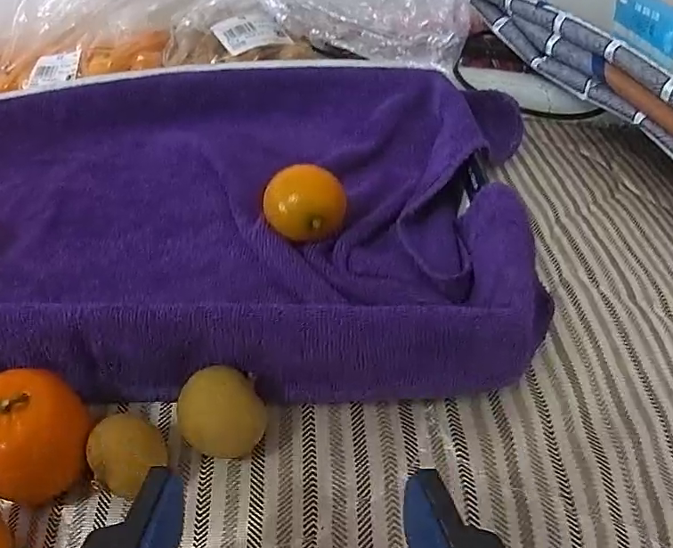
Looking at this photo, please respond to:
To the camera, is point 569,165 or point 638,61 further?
point 569,165

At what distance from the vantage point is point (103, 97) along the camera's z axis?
12.47 inches

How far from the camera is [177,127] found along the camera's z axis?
31.6 centimetres

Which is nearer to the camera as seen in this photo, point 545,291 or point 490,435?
point 490,435

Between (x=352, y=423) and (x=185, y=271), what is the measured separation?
0.318 feet

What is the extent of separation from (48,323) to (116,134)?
7.72 inches

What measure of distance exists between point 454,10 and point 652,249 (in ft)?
0.611

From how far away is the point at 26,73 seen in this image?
389mm

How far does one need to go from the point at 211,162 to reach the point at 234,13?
167 mm

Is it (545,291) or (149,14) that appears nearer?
(545,291)

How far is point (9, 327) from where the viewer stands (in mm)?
157

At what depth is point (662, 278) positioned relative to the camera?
0.229 meters

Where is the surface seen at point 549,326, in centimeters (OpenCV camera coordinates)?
(8.3, 1.9, 20.2)

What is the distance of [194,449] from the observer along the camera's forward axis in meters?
0.163

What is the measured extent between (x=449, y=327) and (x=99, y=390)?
115 millimetres

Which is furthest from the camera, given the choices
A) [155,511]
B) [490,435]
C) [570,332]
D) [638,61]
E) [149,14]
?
[149,14]

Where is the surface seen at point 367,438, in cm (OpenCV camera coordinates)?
(1.0, 5.1, 16.7)

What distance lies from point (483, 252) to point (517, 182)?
10.8cm

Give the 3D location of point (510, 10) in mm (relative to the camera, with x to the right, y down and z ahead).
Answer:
(121, -183, 335)

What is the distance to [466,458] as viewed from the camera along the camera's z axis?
0.161 metres

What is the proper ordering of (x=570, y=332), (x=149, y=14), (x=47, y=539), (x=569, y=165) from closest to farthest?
(x=47, y=539)
(x=570, y=332)
(x=569, y=165)
(x=149, y=14)

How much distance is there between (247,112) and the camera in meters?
0.316

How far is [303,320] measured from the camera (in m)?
0.155
